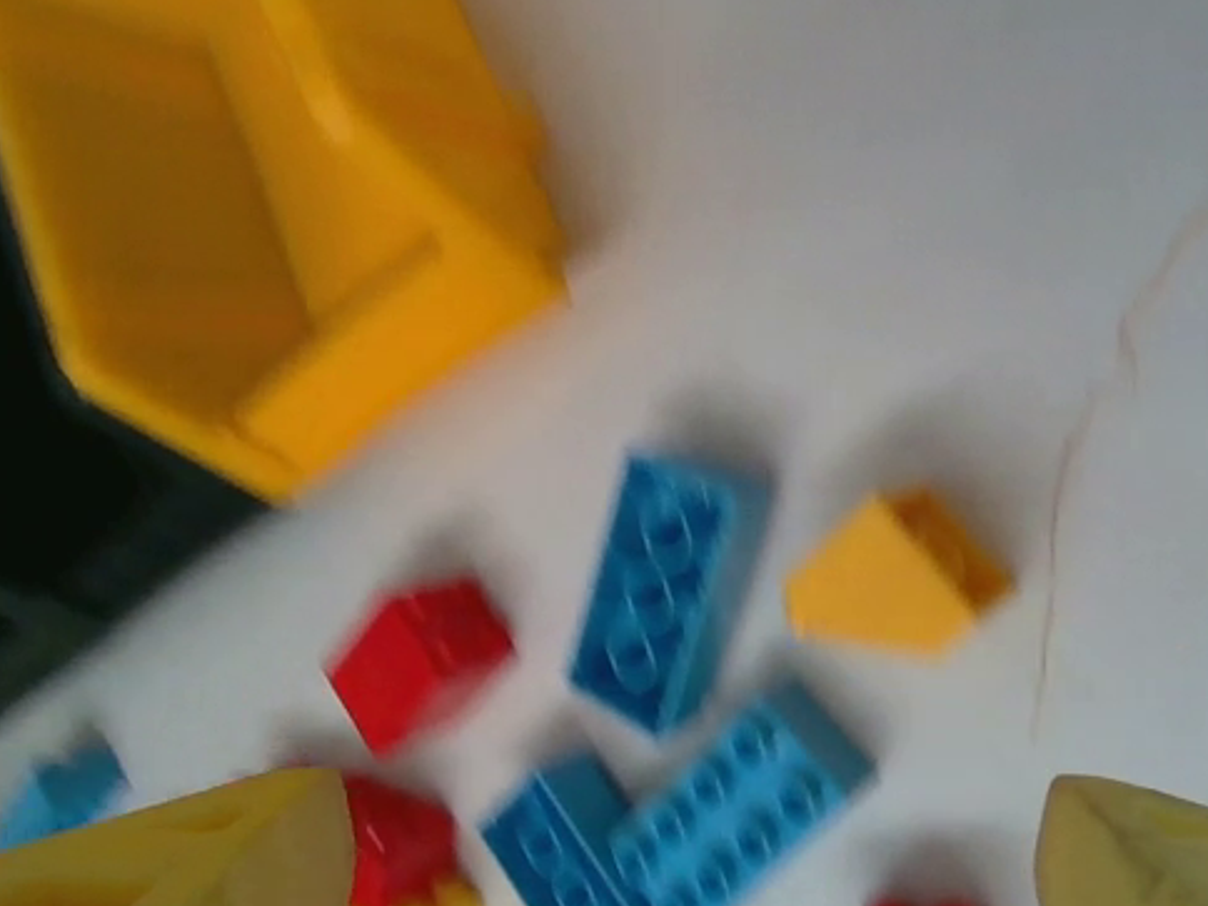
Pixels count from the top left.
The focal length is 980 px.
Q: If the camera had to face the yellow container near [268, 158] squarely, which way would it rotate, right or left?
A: Left
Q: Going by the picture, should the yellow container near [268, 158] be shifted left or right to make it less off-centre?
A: Right
